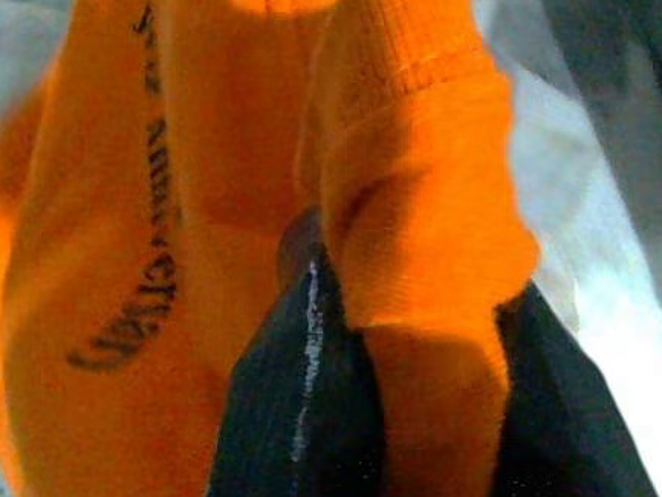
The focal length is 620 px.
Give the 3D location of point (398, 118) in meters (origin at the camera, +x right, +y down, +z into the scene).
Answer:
(0.007, -0.013, 0.060)

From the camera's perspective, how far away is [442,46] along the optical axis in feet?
0.198

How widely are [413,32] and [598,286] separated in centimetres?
85.6

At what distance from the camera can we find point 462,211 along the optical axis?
0.198 feet

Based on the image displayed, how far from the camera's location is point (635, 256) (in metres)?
0.856

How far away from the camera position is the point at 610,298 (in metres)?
0.833

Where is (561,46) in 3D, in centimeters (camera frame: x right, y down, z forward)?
(37.0, -32.4, 96.8)

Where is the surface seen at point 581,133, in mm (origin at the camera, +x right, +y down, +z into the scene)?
(375, -172, 914)

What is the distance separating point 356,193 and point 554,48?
40.10 inches

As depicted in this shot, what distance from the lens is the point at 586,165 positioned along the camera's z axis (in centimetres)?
89.7

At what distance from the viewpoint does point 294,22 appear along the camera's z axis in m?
0.112

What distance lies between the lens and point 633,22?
99.0cm

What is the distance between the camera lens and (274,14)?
114 millimetres

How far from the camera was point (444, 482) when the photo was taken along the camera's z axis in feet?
0.201

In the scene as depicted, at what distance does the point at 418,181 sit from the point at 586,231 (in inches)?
34.45

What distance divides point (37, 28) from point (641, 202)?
0.940 meters

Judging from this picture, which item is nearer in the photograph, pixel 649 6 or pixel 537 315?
pixel 537 315

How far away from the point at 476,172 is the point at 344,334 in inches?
0.82

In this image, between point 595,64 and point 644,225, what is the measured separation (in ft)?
0.899

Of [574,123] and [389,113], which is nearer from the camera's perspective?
[389,113]
